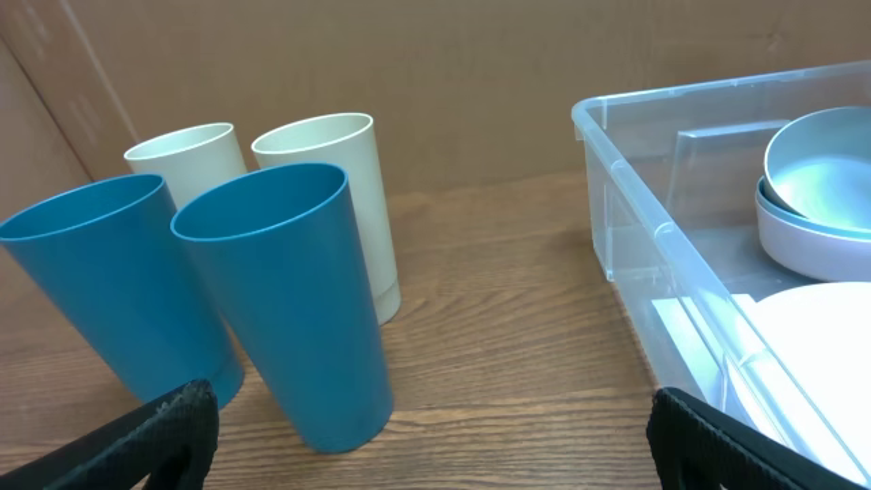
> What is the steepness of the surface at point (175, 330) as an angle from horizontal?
85 degrees
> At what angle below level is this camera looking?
30 degrees
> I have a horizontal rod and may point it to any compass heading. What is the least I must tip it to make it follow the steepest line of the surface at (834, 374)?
13 degrees
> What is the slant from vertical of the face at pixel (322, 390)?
5 degrees
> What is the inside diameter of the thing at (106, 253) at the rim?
8.2 cm
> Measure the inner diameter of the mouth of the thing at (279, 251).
8.6 cm
